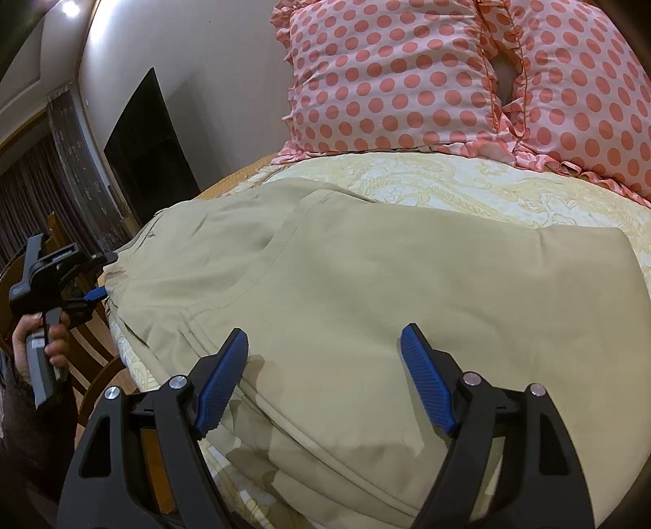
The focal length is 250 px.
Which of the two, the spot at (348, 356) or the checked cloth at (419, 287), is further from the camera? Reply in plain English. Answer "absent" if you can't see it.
absent

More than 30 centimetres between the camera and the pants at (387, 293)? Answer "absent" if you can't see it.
No

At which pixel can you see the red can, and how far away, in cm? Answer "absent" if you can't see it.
absent

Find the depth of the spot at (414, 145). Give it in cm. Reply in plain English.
35.8 centimetres from the camera.

